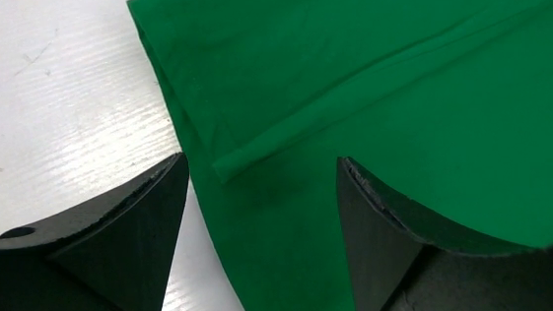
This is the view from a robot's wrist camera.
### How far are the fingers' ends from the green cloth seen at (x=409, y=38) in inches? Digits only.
7.3

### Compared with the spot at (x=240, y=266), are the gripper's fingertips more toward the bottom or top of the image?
top

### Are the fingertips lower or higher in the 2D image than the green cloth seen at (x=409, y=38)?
lower

